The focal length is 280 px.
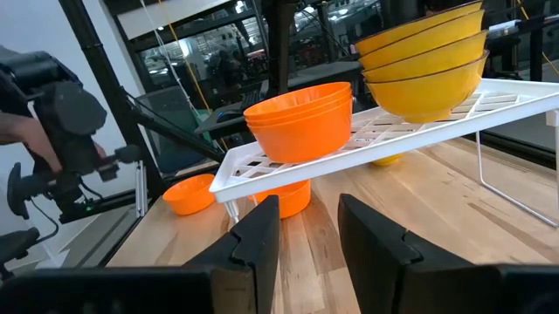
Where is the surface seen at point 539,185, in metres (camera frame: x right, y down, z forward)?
(0.344, 0.037, 0.373)

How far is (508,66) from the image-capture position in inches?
118.58

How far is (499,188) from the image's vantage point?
39.0cm

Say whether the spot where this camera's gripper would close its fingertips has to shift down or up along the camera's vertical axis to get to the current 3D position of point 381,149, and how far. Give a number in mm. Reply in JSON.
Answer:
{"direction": "up", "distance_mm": 26}

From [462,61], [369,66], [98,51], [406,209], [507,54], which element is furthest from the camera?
[507,54]

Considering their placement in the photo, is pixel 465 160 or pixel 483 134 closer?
pixel 465 160

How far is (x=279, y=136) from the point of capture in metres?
0.274

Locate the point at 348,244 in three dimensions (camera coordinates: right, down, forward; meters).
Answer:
(0.021, 0.028, 0.090)

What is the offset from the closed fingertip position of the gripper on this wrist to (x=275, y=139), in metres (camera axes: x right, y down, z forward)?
(-0.017, -0.036, 0.171)

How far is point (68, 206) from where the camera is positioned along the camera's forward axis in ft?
2.579

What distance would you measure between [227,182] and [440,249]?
24.8cm

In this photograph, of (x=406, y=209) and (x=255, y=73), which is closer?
(x=406, y=209)

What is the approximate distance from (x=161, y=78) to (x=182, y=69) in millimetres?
256

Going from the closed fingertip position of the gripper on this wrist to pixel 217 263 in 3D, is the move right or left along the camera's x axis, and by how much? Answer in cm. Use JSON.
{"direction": "left", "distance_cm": 2.4}

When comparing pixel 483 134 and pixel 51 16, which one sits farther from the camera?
pixel 51 16

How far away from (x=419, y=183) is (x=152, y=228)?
1.744 ft

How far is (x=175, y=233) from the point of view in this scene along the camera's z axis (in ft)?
1.788

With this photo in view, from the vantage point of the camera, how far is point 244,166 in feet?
1.116

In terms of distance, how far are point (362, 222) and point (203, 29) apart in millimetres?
3440

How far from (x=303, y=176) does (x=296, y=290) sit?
152mm

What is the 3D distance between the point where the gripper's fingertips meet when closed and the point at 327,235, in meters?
0.318

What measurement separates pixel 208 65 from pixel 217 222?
2970 mm

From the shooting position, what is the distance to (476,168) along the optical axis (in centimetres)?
45.5

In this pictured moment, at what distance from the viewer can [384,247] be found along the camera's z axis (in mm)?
66

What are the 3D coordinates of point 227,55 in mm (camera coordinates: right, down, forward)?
(-611, -1157, 3170)

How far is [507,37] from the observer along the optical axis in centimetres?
292.1

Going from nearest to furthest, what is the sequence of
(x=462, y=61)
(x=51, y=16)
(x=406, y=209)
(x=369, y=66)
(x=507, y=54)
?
(x=462, y=61) < (x=369, y=66) < (x=406, y=209) < (x=51, y=16) < (x=507, y=54)
